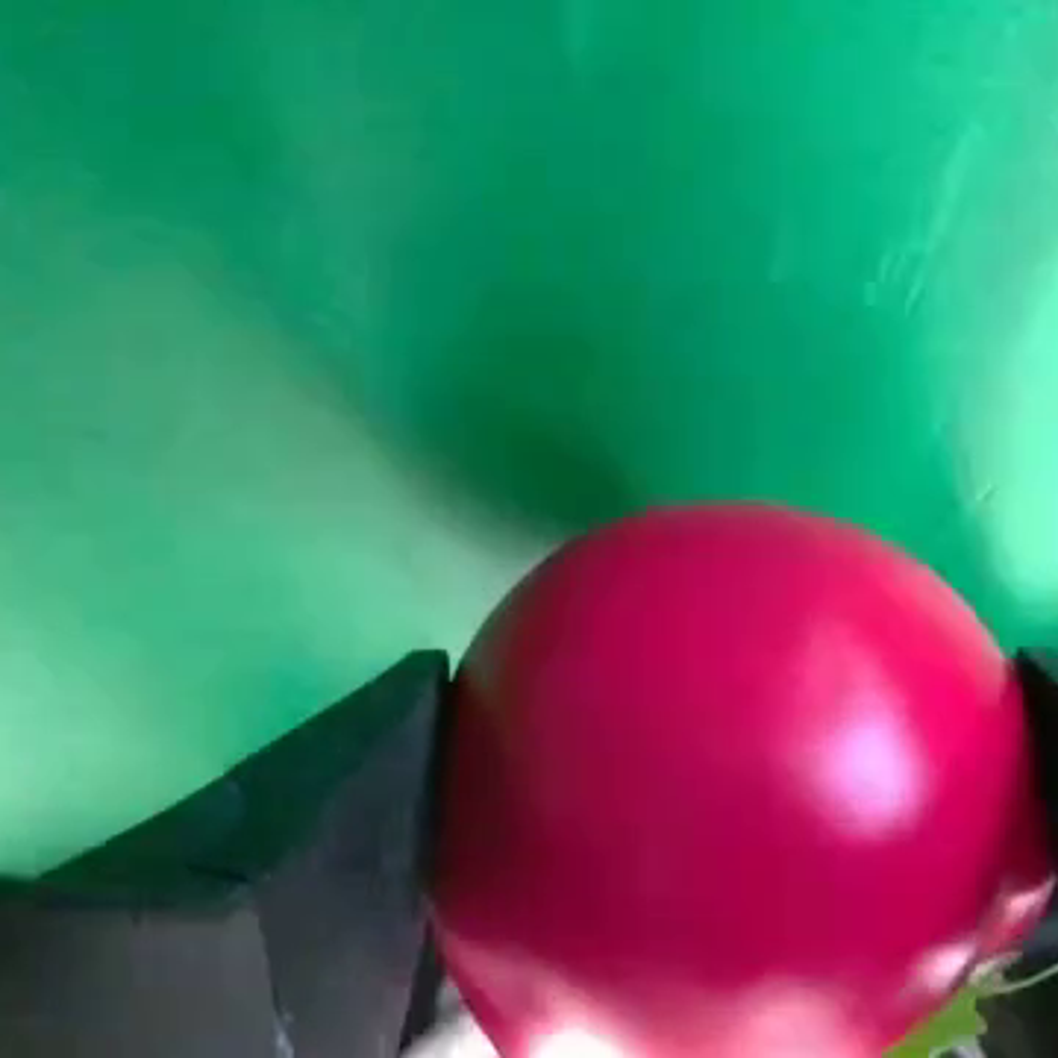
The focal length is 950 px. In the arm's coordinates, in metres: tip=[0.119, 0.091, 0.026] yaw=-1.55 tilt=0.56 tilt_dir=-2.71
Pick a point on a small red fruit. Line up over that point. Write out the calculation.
Small red fruit: at (730, 780)
Spot straight below the gripper: (761, 687)
Gap right in the picture ≈ -0.011 m
Gap up in the picture ≈ 0.018 m (measured parallel to the ground, though from here the point appears below the landing spot)
Picture right, in the arm's axes = (cos(yaw), sin(yaw)) = (cos(-1.55), sin(-1.55)) = (0.021, -1.000)
Picture up, in the arm's axes = (-sin(yaw), cos(yaw)) = (1.000, 0.021)
Move = gap right * picture right + gap up * picture up = -0.011 * (0.021, -1.000) + 0.018 * (1.000, 0.021) = (0.018, 0.011) m
New position = tip + move = (0.119, 0.091) + (0.018, 0.011) = (0.137, 0.102) m
Distance to move = sqrt(0.018^2 + 0.011^2) = 0.021 m
Lined up before the move (within 0.02 m)? 0.021 >= 0.02, so no
